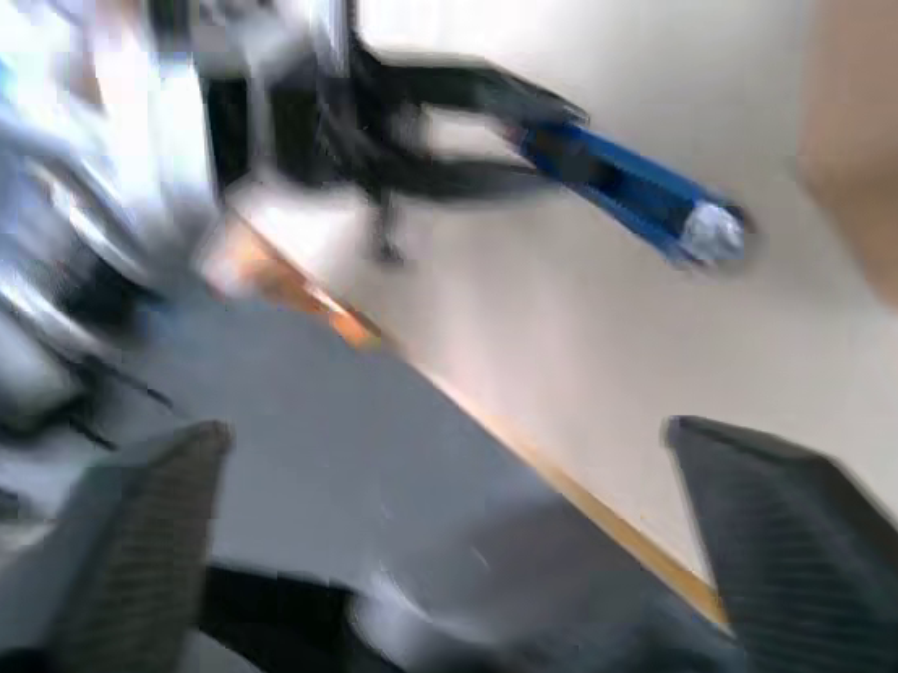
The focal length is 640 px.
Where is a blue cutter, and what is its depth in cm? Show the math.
Pixel: (701, 231)
Endpoints: (618, 219), (649, 161)
Apparent size = √((649 - 618)² + (219 - 161)²) = 66 px
Actual size ≈ 1.8 cm
Distance from the camera = focal length × actual size / apparent size = 640 × 1.8 / 66 = 17.5 cm
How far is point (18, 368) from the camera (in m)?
0.271
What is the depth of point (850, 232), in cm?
16.7
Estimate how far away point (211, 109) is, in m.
0.181
